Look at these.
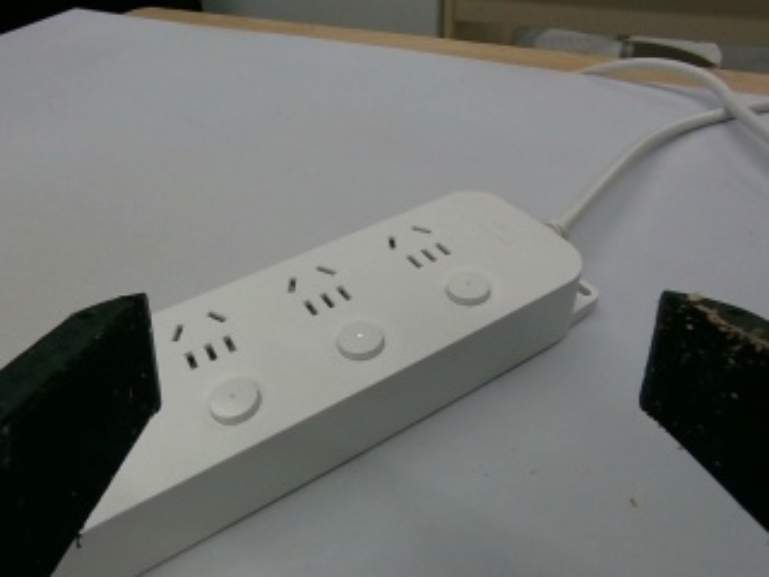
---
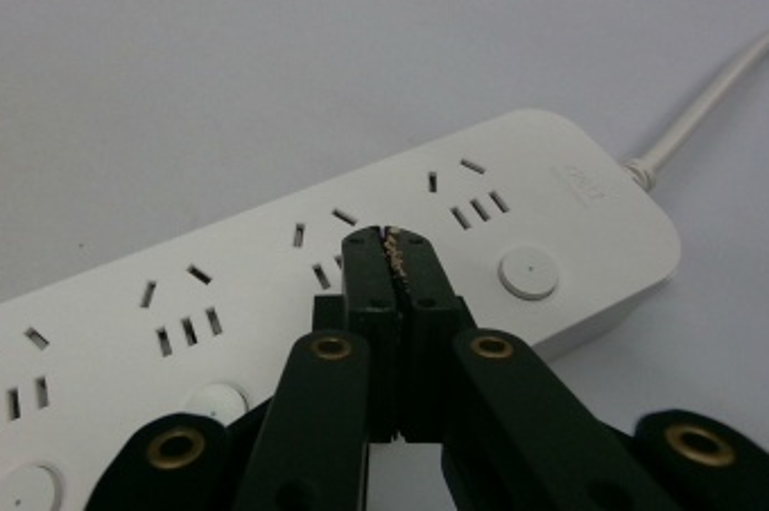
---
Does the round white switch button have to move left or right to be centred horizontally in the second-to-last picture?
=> Right
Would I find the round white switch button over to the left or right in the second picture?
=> Right
